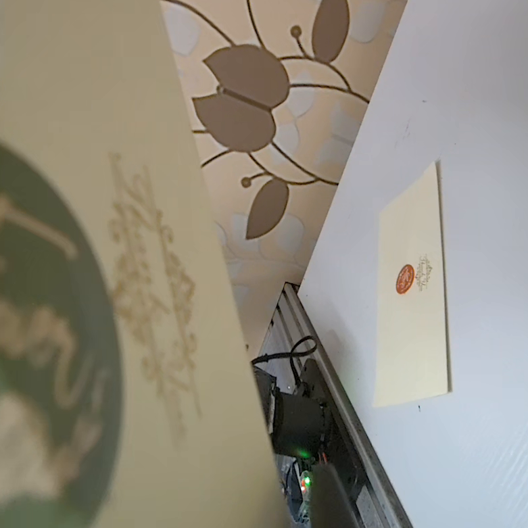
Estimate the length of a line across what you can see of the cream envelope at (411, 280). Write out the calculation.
True size ≈ 21.3 cm
Edge pixels: (411, 185), (411, 400)
Size in the image = 400 − 185 = 215 px
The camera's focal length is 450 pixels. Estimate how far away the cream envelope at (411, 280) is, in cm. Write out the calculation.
Depth = focal length × true size / size in the image = 450 × 21.3 / 215 = 44.6 cm
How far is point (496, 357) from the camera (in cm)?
32.8
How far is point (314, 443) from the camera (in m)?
0.50
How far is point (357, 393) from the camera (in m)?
0.50
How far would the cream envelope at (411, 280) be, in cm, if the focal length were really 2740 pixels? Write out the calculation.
Depth = focal length × true size / size in the image = 2740 × 21.3 / 215 = 271.5 cm
